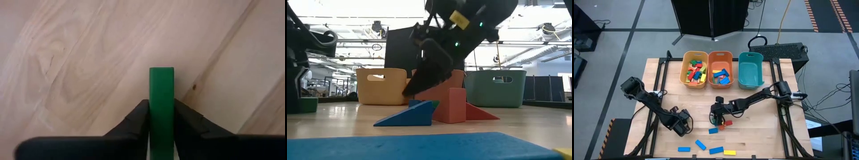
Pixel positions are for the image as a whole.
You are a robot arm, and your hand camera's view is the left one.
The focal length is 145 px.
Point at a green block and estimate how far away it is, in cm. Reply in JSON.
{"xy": [160, 102], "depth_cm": 8.5}
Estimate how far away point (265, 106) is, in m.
0.102
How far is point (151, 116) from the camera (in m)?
0.085
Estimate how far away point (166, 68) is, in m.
0.085
